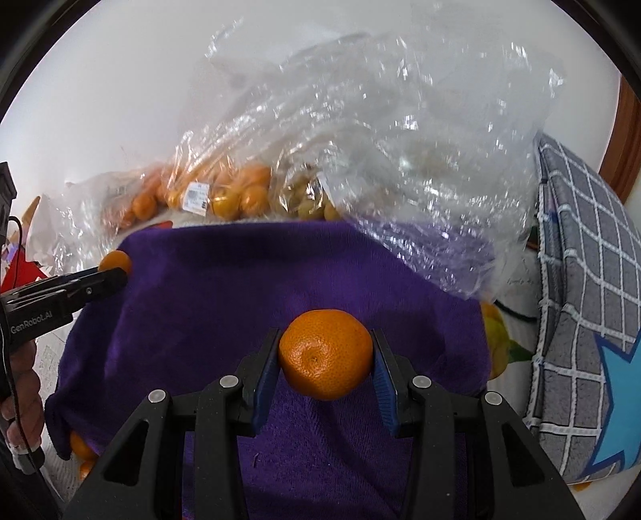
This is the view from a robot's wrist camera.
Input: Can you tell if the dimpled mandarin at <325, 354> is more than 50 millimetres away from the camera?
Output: Yep
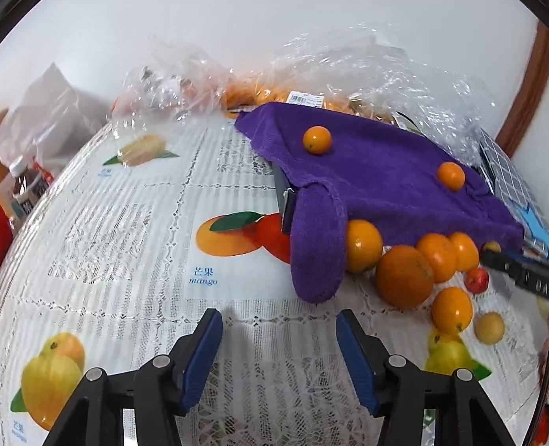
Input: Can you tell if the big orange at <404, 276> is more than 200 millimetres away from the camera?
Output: Nope
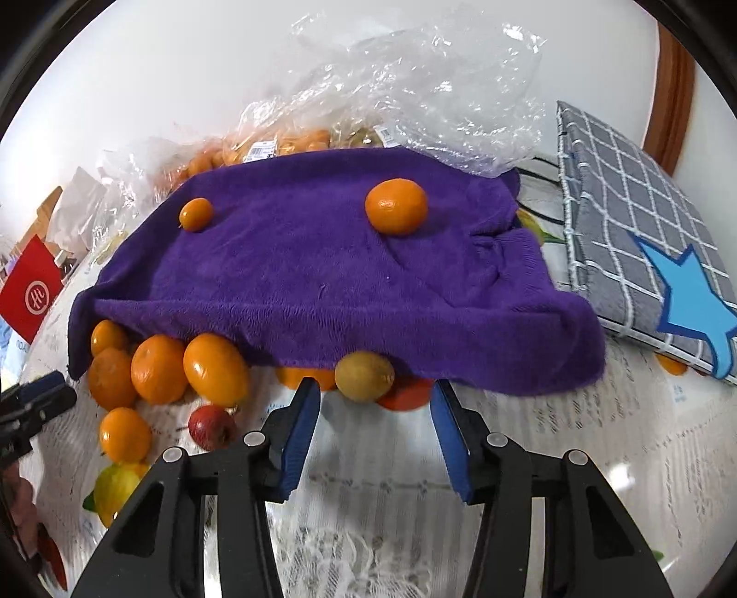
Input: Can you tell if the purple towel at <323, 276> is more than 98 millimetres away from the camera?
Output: Yep
